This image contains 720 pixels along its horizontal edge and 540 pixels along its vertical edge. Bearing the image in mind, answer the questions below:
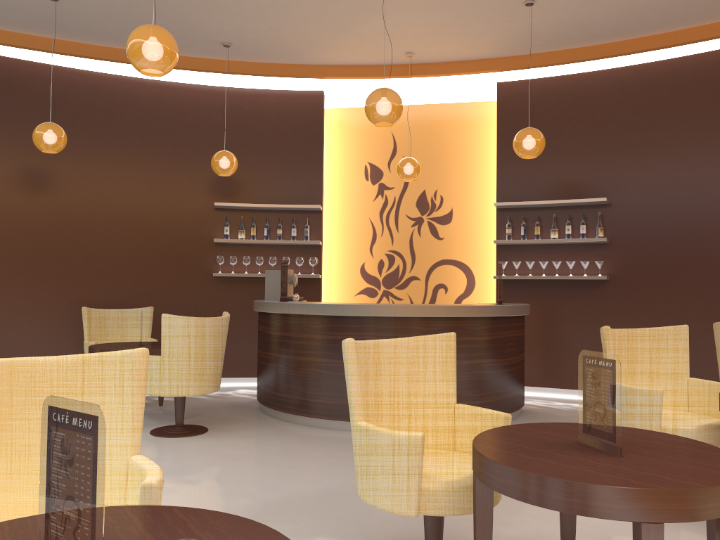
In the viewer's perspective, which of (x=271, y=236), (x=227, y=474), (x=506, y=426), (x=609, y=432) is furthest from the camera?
(x=271, y=236)

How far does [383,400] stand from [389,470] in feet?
1.77

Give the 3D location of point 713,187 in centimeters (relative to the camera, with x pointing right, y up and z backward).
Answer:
(371, 87, -655)

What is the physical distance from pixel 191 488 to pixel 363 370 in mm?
1669

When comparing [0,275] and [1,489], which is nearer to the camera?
[1,489]

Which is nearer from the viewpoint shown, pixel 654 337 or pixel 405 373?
pixel 405 373

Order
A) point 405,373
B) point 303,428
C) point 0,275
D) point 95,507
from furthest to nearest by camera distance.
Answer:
point 0,275 > point 303,428 > point 405,373 > point 95,507

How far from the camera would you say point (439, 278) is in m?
8.48

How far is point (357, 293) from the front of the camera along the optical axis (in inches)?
342

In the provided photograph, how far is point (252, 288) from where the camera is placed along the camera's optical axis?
313 inches

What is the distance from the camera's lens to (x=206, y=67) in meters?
7.52

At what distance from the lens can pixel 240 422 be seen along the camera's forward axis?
5.68m

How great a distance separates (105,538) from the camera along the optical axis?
134cm

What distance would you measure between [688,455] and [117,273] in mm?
6765

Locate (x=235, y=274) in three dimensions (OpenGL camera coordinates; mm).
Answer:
(-1526, -56, -7669)

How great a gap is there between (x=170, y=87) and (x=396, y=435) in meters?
6.61

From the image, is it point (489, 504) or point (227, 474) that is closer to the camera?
point (489, 504)

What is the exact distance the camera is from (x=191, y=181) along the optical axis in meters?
7.82

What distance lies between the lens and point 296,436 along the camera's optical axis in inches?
204

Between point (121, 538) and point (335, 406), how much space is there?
4.13 m

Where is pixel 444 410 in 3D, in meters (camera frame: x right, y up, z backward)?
(0.41, -0.68, -3.01)

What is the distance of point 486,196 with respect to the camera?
27.6ft

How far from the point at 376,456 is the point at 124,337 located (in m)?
5.07
